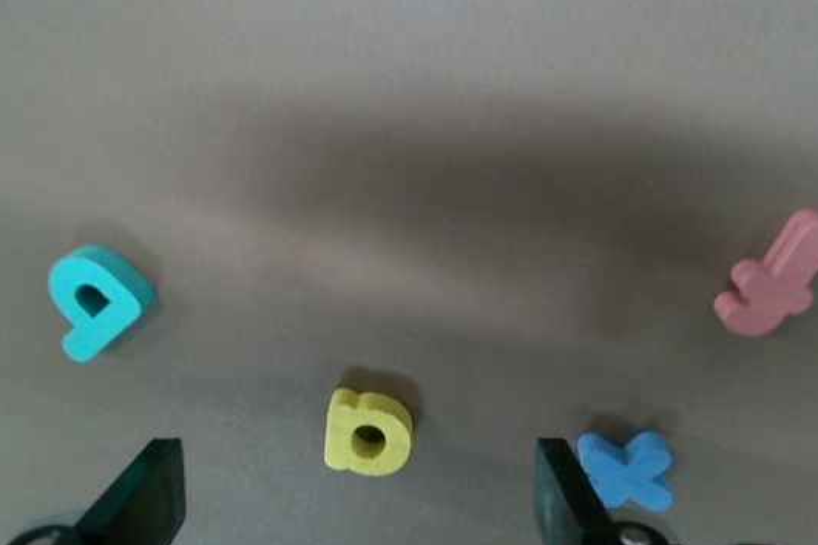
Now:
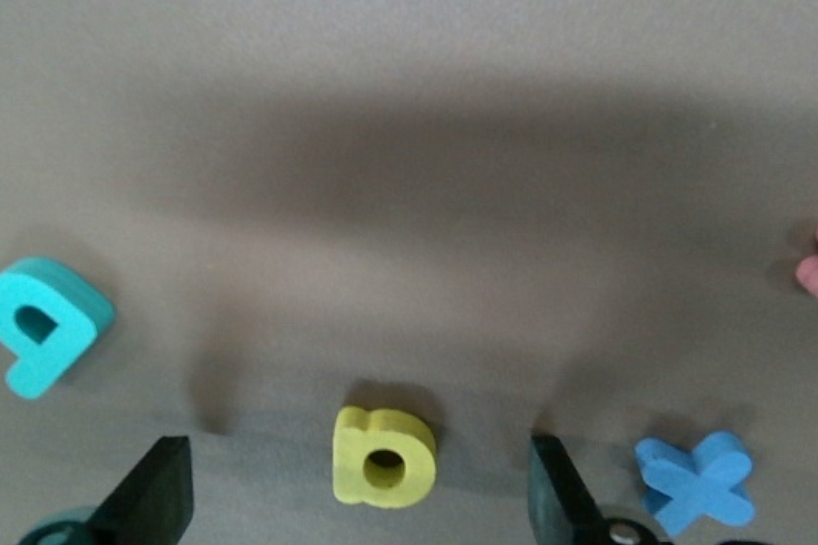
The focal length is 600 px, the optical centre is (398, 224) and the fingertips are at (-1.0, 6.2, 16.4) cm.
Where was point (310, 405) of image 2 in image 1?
[311, 384]
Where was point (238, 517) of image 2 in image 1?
[241, 477]
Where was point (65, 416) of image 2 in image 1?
[106, 378]
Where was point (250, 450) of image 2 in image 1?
[257, 419]
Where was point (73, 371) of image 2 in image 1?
[117, 341]
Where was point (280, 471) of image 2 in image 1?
[280, 439]
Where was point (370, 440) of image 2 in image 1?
[358, 417]
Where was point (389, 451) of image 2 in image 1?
[373, 427]
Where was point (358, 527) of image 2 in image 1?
[342, 491]
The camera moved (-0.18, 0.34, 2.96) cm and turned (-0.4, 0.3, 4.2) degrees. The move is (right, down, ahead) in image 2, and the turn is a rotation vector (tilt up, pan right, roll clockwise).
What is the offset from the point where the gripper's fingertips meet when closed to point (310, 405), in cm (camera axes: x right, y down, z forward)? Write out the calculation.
Same point in image 1: (311, 384)
Lens distortion: small
Corrected for the turn = (311, 384) rotated by (0.4, -0.3, -4.2) degrees = (320, 386)
Shift in y = 386 - 405 = -19 px
Pixels from centre = 386 - 224 = 162 px
Depth = (focal length · move down - pixels from centre · move ahead) / shift = (600 · 0.34 - 162 · 2.96) / (-19) = (204 - 479.52) / (-19) = -275.52 / (-19) = 14.5 cm
Right of the camera = (x - centre x) · depth / focal length = (310 - 398) · 14.5 / 600 = -2.1 cm
Down from the camera = (y - centre y) · depth / focal length = (405 - 224) · 14.5 / 600 = 4.4 cm
From the fingertips = (right, down, depth) - fingertips = (-2.1, 4.4, 14.5) - (-1.0, 6.2, 16.4) = (-1.1, -1.8, -1.9) cm
If I closed now, would that point be between the fingertips? no
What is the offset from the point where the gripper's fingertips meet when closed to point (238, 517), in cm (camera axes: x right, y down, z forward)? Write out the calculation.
Same point in image 1: (241, 477)
Lens distortion: small
Corrected for the turn = (241, 477) rotated by (0.4, -0.3, -4.2) degrees = (257, 483)
Shift in y = 483 - 517 = -34 px
Pixels from centre = 483 - 224 = 259 px
Depth = (focal length · move down - pixels from centre · move ahead) / shift = (600 · 0.34 - 259 · 2.96) / (-34) = (204 - 766.64) / (-34) = -562.64 / (-34) = 16.5 cm
Right of the camera = (x - centre x) · depth / focal length = (238 - 398) · 16.5 / 600 = -4.4 cm
Down from the camera = (y - centre y) · depth / focal length = (517 - 224) · 16.5 / 600 = 8.1 cm
From the fingertips = (right, down, depth) - fingertips = (-4.4, 8.1, 16.5) - (-1.0, 6.2, 16.4) = (-3.4, 1.9, 0.1) cm
If I closed now, would that point be between the fingertips? no
